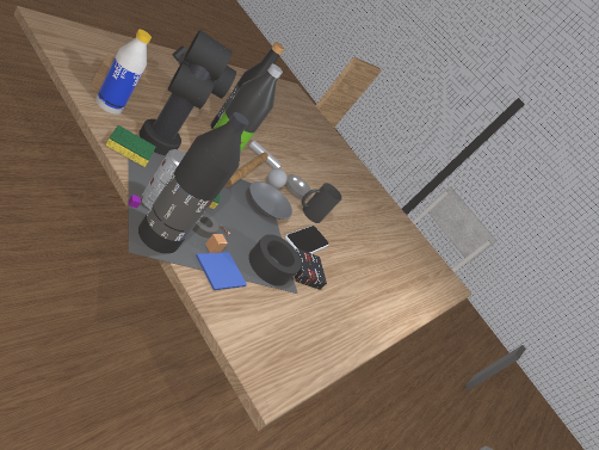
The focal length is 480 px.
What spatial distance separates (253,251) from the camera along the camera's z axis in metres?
1.075

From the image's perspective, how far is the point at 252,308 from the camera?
97.8 cm

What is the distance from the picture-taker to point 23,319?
5.339 ft

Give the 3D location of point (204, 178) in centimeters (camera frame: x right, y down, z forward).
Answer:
(-16.3, -8.0, 82.0)

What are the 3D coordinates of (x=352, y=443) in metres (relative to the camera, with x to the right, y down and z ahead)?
(0.243, 1.003, 2.167)

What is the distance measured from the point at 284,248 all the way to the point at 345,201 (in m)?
0.547

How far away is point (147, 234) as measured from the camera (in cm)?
90.5

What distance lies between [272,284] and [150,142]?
0.437 meters

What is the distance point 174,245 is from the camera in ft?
3.028

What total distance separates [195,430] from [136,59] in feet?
4.295

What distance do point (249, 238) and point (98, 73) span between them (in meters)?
0.533

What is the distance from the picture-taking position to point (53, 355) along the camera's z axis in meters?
1.606

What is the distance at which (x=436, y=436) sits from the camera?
2.575 m

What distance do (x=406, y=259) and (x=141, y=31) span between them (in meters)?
1.044

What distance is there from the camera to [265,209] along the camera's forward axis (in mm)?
1258

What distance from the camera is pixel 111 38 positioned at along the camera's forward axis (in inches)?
54.27

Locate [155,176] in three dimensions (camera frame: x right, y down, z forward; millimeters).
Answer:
(-287, -97, 953)

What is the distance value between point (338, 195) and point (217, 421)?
1041mm
